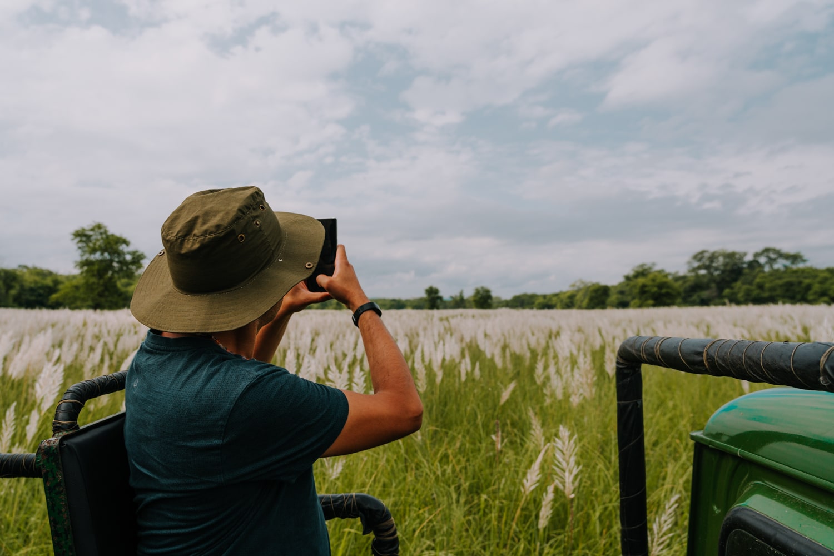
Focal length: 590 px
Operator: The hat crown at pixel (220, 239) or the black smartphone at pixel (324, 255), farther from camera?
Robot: The black smartphone
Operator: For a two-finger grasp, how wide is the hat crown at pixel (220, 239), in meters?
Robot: 0.189 m
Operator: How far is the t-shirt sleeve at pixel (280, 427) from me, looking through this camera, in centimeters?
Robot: 87.4 cm
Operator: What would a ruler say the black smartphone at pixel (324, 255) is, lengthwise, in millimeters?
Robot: 146 mm
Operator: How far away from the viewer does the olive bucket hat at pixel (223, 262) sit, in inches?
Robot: 36.3 in
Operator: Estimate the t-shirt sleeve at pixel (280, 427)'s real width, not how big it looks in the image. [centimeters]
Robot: 21.0 cm
